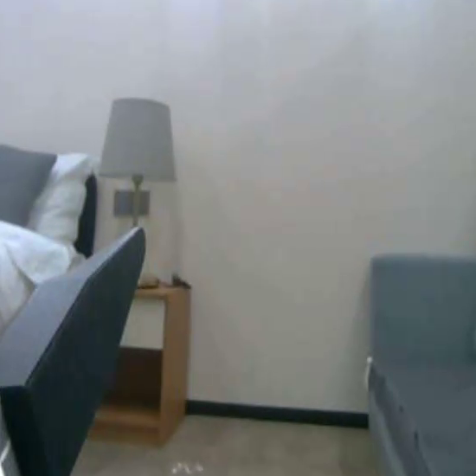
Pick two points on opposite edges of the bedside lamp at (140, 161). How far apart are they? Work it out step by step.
Real span ≈ 29.2 cm
Opposite edges: (100, 161), (173, 161)
Span in pixels = 173 - 100 = 73 px
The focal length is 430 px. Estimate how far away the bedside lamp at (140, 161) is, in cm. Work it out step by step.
Distance = focal length × real span / span in pixels = 430 × 29.2 / 73 = 172.0 cm
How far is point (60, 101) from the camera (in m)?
2.107
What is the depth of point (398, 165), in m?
1.978
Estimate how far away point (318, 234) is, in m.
1.985
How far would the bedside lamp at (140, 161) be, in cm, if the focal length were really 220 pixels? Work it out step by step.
Distance = focal length × real span / span in pixels = 220 × 29.2 / 73 = 88.0 cm
